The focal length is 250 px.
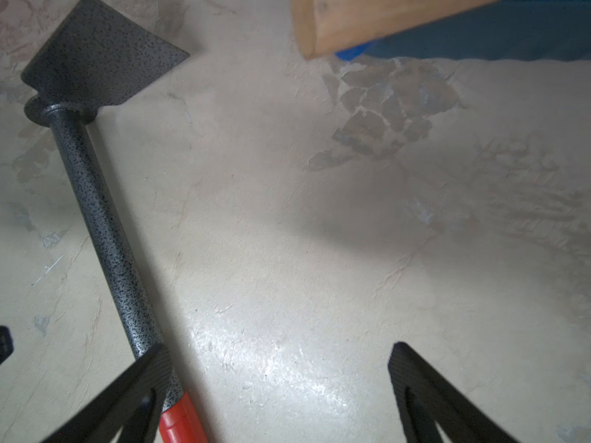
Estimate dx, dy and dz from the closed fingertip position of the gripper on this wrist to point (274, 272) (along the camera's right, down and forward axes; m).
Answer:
(-0.011, -0.012, 0.101)

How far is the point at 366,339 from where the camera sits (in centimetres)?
19.1

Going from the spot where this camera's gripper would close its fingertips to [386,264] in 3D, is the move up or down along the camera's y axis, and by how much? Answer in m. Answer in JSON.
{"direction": "up", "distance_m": 0.020}

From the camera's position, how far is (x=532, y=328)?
0.602 ft

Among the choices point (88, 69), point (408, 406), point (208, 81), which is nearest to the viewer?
point (408, 406)

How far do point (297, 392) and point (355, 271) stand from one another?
9.8cm

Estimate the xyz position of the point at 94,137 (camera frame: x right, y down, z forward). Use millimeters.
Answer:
(-182, -70, 212)

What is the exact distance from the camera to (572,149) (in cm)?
18.4

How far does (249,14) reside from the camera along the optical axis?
203mm

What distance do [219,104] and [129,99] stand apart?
0.084m

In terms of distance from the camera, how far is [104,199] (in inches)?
7.46

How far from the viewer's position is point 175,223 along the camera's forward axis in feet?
0.668

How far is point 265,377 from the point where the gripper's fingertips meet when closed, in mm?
120

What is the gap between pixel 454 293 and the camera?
18.7cm

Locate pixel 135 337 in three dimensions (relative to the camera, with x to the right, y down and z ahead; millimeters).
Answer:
(-120, 81, 180)

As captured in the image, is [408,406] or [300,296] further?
[300,296]

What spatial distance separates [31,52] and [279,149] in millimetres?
257

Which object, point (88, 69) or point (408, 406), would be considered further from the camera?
point (88, 69)

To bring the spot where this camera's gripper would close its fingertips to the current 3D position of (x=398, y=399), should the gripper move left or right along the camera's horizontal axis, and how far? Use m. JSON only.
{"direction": "right", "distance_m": 0.043}

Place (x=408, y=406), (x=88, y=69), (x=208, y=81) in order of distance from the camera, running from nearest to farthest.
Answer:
(x=408, y=406) < (x=88, y=69) < (x=208, y=81)

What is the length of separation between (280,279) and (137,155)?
0.520 feet

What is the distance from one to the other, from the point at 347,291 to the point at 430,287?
5.9 centimetres

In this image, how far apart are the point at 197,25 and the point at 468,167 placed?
0.791 feet

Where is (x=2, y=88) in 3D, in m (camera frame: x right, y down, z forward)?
(-0.282, -0.120, 0.219)

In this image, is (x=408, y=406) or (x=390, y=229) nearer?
(x=408, y=406)

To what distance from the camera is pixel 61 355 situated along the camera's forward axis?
8.18 inches

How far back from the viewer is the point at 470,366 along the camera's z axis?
18.6 centimetres
